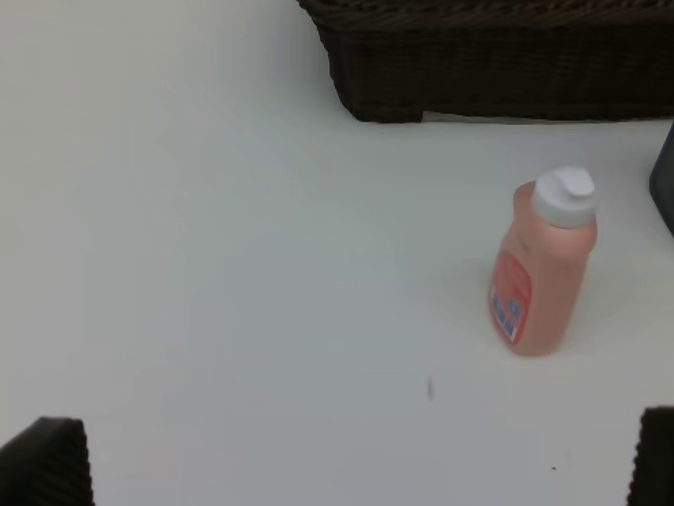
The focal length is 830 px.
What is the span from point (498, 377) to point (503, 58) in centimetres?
19.7

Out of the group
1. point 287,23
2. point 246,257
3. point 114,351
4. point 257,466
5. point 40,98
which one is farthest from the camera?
point 287,23

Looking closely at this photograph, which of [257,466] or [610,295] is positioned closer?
[257,466]

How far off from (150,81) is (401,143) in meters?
0.182

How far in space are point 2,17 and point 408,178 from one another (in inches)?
13.23

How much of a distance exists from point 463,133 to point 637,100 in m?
0.113

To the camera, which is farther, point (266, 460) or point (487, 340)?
point (487, 340)

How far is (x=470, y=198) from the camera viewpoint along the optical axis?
1.694 feet

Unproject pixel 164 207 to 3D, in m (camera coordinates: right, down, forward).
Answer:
(-0.105, -0.028, 0.505)

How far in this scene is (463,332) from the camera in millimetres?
453

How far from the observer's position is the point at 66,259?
0.478 m

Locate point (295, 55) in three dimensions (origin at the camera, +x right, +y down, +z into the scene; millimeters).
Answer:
(-30, -143, 602)

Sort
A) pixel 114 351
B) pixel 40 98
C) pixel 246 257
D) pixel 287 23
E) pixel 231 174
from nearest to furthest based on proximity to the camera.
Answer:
pixel 114 351 → pixel 246 257 → pixel 231 174 → pixel 40 98 → pixel 287 23

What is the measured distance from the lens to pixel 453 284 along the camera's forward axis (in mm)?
474

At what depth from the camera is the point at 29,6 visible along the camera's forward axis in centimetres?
63.1

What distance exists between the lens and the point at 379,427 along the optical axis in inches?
16.39

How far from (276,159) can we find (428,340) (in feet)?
0.533

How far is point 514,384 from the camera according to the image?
1.423 feet

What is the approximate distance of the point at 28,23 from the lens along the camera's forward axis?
61.7 cm

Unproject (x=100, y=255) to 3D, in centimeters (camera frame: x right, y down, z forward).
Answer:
(-13.6, 0.2, 48.1)

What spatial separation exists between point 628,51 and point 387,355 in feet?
0.775

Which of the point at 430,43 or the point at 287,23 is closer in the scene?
the point at 430,43

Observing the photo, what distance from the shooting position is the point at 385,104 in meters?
0.545
